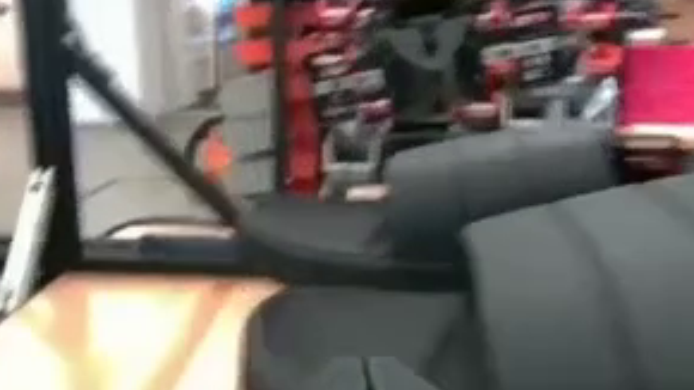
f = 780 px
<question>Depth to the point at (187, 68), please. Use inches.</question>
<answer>about 190in</answer>
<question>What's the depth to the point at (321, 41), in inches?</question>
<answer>about 94in</answer>
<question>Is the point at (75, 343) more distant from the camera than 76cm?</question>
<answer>no</answer>
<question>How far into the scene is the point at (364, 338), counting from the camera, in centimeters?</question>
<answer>about 21cm</answer>
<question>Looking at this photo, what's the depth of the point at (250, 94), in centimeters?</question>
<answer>about 260cm</answer>
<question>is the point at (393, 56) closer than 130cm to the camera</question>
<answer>yes</answer>
